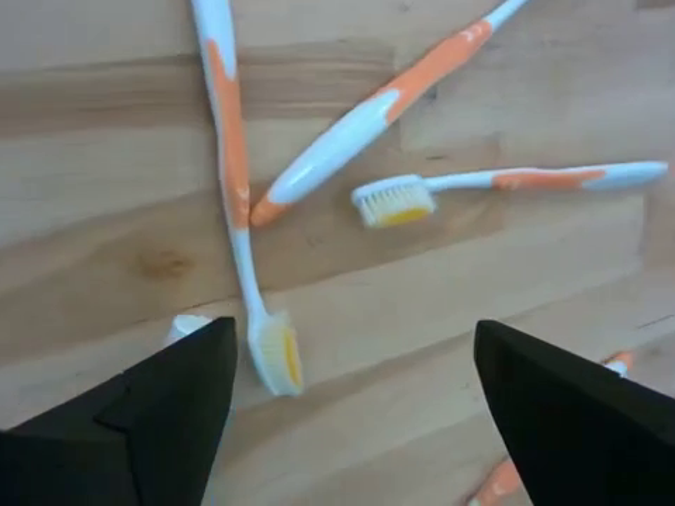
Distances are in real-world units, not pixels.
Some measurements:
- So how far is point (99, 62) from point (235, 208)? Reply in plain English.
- The segment joining point (99, 62) and point (235, 208) has a length of 6 cm.
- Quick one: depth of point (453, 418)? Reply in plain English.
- The distance between the camera and point (453, 418) comes out to 22 cm.
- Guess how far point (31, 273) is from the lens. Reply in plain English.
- The distance from the camera to point (31, 273) is 14 cm.
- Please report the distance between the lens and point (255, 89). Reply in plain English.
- The range from the camera to point (255, 89) is 15 cm.
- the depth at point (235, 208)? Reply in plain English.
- The depth of point (235, 208) is 16 cm.
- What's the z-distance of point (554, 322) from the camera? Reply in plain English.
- Along the camera's viewing axis, point (554, 322) is 24 cm out.
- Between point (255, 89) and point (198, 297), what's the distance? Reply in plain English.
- The estimated distance from point (198, 297) to point (255, 89) is 8 cm.
